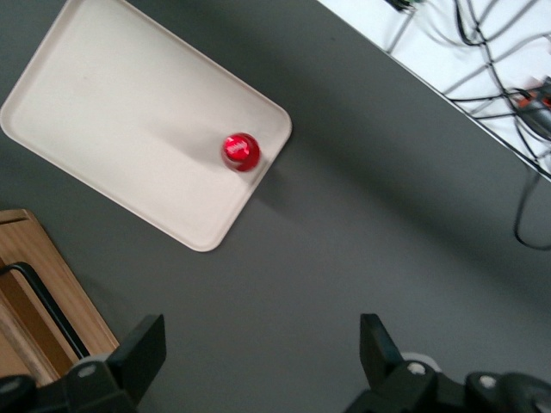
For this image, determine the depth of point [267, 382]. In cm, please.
57.9cm
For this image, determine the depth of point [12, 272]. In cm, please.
41.6cm
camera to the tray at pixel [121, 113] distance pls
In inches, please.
20.2in
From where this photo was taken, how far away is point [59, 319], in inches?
17.1in
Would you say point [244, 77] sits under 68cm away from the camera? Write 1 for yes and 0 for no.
1
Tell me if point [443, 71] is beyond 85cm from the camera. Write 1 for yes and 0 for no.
0
